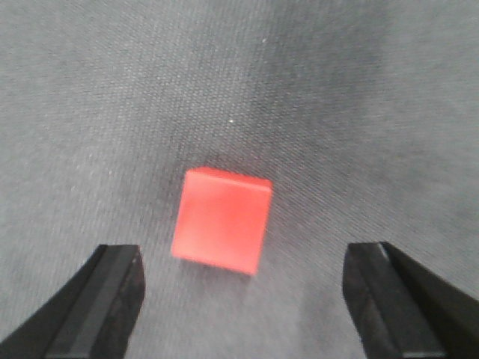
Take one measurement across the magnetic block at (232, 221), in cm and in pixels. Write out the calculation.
True size: about 3.4 cm
Edge pixels: (179, 211), (265, 228)
Size in the image = sqrt((265 - 179)^2 + (228 - 211)^2) = 88 px
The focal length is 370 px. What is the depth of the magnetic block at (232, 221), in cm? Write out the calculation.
Depth = focal length * true size / size in the image = 370 * 3.4 / 88 = 14.3 cm
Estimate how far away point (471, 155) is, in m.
0.170
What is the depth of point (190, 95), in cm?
17.5
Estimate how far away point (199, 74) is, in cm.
17.4
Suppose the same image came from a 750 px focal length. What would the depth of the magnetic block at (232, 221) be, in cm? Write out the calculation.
Depth = focal length * true size / size in the image = 750 * 3.4 / 88 = 29.0 cm
